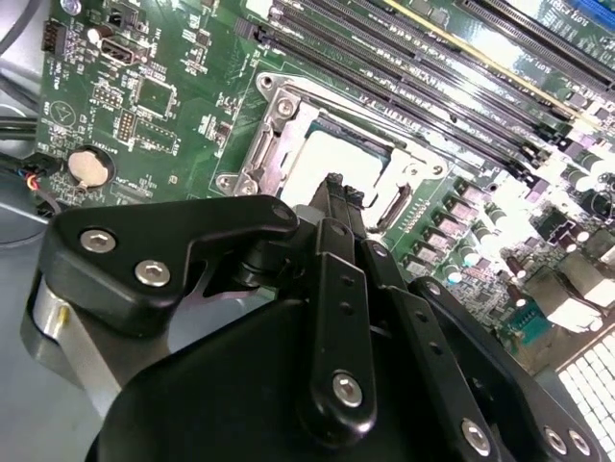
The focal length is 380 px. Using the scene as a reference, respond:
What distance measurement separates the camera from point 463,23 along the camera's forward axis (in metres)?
0.157

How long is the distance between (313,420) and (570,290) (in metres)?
0.201

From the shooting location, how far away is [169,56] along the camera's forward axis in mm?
170

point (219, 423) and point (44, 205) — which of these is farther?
point (44, 205)

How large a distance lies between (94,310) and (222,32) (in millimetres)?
138

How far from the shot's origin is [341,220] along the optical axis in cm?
13.4

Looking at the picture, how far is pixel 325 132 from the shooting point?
17.9 centimetres

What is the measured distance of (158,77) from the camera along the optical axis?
0.574 feet

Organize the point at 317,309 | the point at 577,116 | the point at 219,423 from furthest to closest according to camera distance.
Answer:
the point at 577,116, the point at 317,309, the point at 219,423

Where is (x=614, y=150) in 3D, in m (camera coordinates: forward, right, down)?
(0.184, 0.151, -0.038)

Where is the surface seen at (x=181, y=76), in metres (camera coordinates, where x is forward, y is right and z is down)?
(0.174, -0.057, -0.070)

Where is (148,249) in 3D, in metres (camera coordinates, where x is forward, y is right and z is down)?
(0.076, -0.031, 0.004)

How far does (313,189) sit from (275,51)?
0.065 metres

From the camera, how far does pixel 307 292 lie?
91 mm

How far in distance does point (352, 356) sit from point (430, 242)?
0.495 ft

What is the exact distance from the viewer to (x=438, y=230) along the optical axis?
0.678 feet

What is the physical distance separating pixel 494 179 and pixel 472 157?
19 mm

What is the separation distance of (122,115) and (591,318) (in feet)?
0.864

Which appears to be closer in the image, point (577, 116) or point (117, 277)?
point (117, 277)

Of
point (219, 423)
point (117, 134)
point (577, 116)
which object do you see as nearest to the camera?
point (219, 423)

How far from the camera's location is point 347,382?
0.064 m

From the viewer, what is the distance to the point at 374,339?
9.0cm

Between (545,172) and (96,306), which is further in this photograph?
(545,172)
